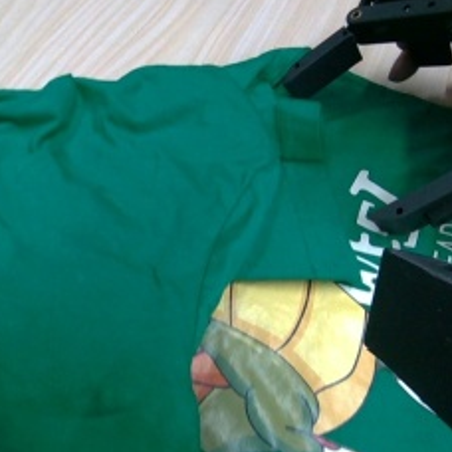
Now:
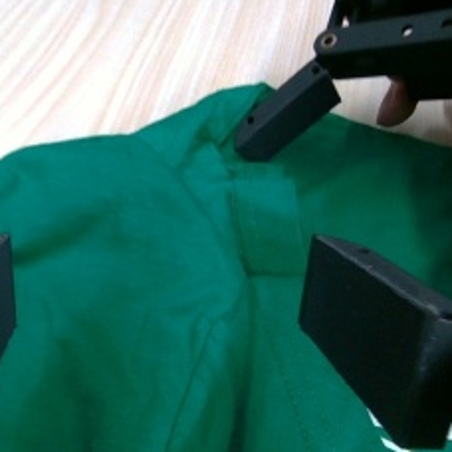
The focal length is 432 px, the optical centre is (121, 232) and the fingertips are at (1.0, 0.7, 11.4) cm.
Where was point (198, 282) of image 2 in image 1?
[249, 149]
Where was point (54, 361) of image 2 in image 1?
[159, 180]
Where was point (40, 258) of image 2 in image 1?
[153, 129]
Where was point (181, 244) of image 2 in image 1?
[241, 129]
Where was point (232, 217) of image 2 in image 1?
[276, 122]
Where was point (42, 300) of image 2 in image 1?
[154, 151]
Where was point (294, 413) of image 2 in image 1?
[300, 232]
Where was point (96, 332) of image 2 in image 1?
[184, 168]
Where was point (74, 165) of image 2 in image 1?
[178, 78]
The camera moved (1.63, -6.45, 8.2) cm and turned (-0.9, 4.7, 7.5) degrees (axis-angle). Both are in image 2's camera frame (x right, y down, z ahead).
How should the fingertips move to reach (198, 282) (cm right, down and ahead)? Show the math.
Match in image 1: (249, 149)
Lens distortion: small
With the camera's turn undone = (249, 149) rotated by (0.9, -4.7, -7.5) degrees = (200, 130)
Shift in y = 130 − 282 = -152 px
Pixels from centre = 130 − 232 = -102 px
Depth = (focal length × move down − pixels from centre × move ahead) ÷ shift = (432 × (-6.45) − (-102) × 8.2) ÷ (-152) = (-2786.4 − (-836.4)) ÷ (-152) = -1950 ÷ (-152) = 12.8 cm
Right of the camera = (x − centre x) × depth ÷ focal length = (198 − 121) × 12.8 ÷ 432 = 2.3 cm
Down from the camera = (y − centre y) × depth ÷ focal length = (282 − 232) × 12.8 ÷ 432 = 1.5 cm
Offset = (right, down, depth) − fingertips = (2.3, 1.5, 12.8) − (1.0, 0.7, 11.4) = (1.3, 0.8, 1.4) cm
Between the fingers? maybe
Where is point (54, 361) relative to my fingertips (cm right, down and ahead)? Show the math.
Match in image 1: (159, 180)
Lens distortion: small
With the camera's turn undone = (159, 180) rotated by (0.9, -4.7, -7.5) degrees = (116, 171)
Shift in y = 171 − 361 = -190 px
Pixels from centre = 171 − 232 = -61 px
Depth = (focal length × move down − pixels from centre × move ahead) ÷ shift = (432 × (-6.45) − (-61) × 8.2) ÷ (-190) = (-2786.4 − (-500.2)) ÷ (-190) = -2286.2 ÷ (-190) = 12.0 cm
Right of the camera = (x − centre x) × depth ÷ focal length = (54 − 121) × 12.0 ÷ 432 = -1.9 cm
Down from the camera = (y − centre y) × depth ÷ focal length = (361 − 232) × 12.0 ÷ 432 = 3.6 cm
Offset = (right, down, depth) − fingertips = (-1.9, 3.6, 12.0) − (1.0, 0.7, 11.4) = (-2.9, 2.9, 0.6) cm
Between the fingers? no
